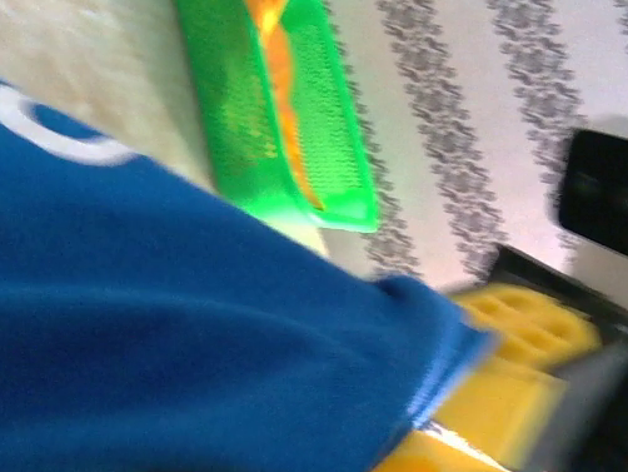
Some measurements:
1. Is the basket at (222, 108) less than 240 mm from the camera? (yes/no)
No
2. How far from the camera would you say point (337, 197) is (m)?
About 0.653 m from the camera.
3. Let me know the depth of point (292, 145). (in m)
Around 0.592 m.
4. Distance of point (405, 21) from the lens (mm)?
Estimated at 679 mm.
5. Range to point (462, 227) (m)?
0.706 m.
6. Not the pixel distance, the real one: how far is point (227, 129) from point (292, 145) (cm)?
Best guess: 12.7 cm.
